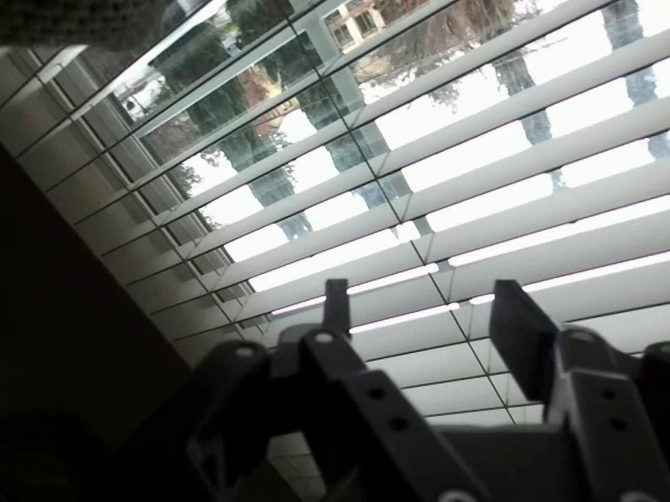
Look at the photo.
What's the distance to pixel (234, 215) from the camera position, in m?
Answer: 0.524 m or so.
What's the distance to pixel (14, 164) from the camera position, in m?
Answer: 0.512 m or so.
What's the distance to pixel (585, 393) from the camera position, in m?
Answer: 0.096 m or so.
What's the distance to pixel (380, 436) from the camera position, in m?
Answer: 0.084 m or so.
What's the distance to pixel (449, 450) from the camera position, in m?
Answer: 0.078 m or so.
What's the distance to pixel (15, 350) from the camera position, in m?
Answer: 0.727 m or so.
